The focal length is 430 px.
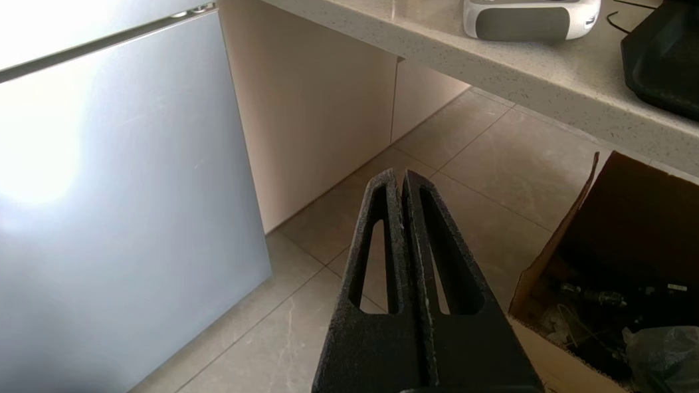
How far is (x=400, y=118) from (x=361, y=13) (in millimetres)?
958

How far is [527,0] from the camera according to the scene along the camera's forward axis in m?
0.484

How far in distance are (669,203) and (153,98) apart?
3.687 feet

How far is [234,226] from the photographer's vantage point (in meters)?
1.012

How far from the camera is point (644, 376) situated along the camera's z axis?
2.613 feet

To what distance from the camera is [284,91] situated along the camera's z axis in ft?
3.361

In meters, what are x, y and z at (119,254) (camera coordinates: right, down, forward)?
(-0.426, 0.107, 0.810)

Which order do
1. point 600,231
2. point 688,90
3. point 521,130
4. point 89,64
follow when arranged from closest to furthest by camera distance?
point 688,90 → point 89,64 → point 600,231 → point 521,130

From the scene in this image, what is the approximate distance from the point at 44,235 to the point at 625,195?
4.005ft

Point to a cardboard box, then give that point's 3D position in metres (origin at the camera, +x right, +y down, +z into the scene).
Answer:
(640, 265), at (0.764, 0.182, 1.098)

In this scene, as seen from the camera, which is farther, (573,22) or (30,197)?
(30,197)

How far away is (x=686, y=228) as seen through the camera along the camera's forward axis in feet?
3.233

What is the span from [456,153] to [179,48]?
1.138 m

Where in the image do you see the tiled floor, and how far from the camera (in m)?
(501, 157), 1.606 m

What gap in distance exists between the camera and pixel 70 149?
25.90 inches

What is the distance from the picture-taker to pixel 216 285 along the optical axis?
3.493 feet

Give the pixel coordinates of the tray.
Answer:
(668, 62)

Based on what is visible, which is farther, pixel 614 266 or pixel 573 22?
pixel 614 266

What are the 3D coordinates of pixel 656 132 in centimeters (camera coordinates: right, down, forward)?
(30.5, -6.3, 41.4)

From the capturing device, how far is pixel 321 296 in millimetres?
1202

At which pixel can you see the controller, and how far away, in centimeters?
[528, 0], 48.3 centimeters
